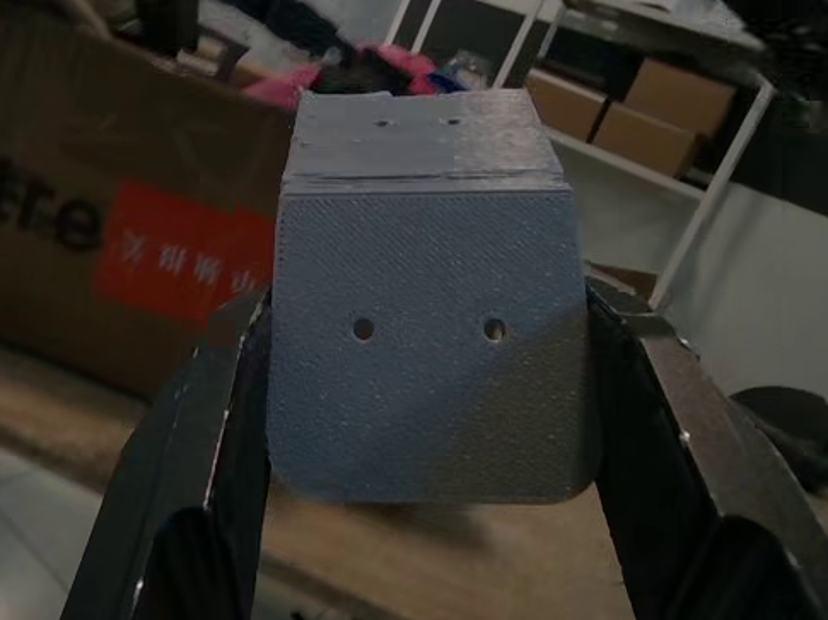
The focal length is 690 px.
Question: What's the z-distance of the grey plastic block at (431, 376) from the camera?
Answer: Around 9.4 cm

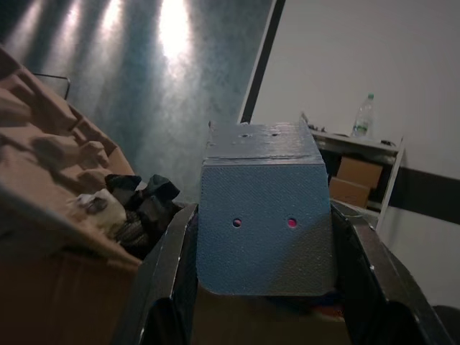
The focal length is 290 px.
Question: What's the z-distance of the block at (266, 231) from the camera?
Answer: Around 9.5 cm

